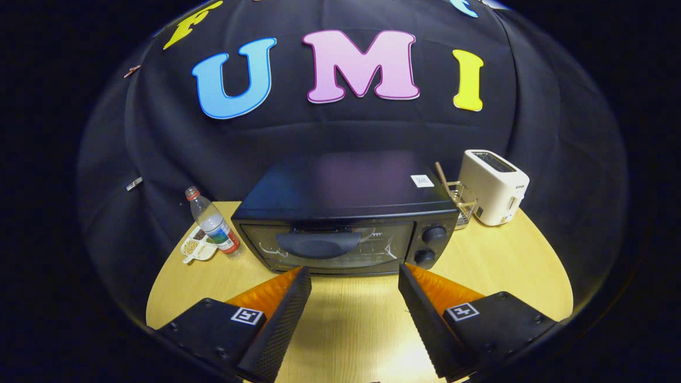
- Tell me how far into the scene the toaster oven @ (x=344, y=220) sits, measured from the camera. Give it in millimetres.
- It's 223 mm away.
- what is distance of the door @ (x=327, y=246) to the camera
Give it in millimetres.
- 227 mm or so.
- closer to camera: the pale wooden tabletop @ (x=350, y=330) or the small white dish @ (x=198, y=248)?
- The pale wooden tabletop sits closer.
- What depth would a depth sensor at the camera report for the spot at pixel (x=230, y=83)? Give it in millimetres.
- About 486 mm.
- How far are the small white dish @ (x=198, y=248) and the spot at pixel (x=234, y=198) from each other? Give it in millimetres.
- ~394 mm
